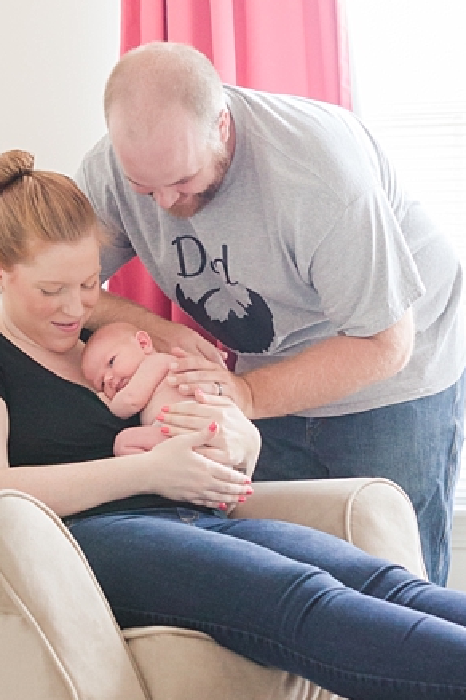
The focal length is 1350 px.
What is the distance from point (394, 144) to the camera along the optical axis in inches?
127

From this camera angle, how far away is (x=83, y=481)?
195 cm

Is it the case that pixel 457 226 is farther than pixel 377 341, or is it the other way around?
pixel 457 226

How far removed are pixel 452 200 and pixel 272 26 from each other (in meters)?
0.61

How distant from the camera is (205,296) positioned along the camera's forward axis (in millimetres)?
2545

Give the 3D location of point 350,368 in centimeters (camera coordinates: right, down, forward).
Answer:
(21, 3, 240)

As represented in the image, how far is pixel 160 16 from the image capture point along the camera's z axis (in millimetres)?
2990

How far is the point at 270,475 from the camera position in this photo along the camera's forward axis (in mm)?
2691

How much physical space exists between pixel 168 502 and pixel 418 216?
3.10 ft

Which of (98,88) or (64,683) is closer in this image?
(64,683)

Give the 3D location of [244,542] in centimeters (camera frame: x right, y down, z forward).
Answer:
(2, 26, 181)

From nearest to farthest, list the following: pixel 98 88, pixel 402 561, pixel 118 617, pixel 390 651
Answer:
pixel 390 651 < pixel 118 617 < pixel 402 561 < pixel 98 88

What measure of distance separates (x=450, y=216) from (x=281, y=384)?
3.23 ft

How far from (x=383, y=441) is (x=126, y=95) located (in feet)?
2.76

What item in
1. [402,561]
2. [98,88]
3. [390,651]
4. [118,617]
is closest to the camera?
[390,651]

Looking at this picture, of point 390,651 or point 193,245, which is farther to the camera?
point 193,245

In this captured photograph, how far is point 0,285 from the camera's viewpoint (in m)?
2.16

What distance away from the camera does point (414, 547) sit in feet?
7.34

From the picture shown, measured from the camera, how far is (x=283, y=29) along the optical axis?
298 cm

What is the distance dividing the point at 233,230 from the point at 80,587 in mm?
908

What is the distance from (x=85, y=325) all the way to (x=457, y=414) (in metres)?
0.78

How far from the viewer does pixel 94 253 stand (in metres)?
2.14

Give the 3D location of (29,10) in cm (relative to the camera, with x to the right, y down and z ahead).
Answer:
(-47, -79, 315)
